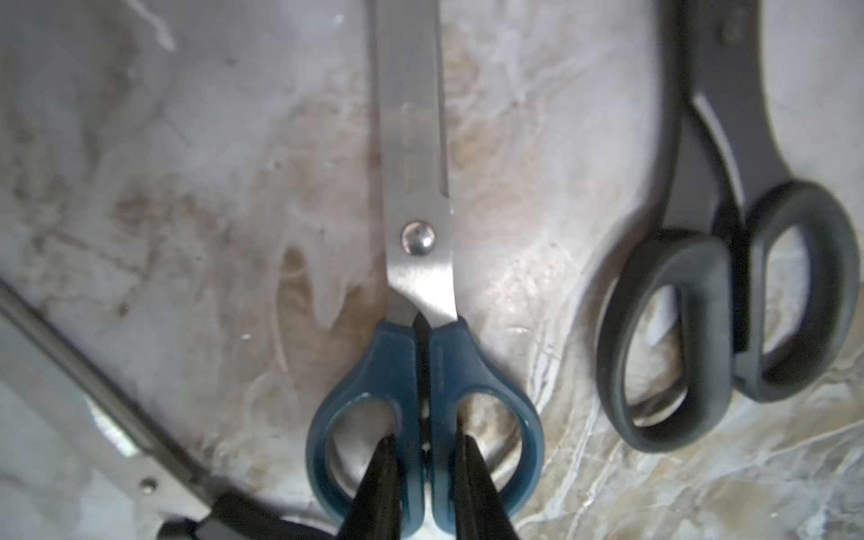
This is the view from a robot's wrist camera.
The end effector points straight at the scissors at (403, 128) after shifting 5 mm to the left and 86 mm up.
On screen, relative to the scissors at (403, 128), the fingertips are lower.
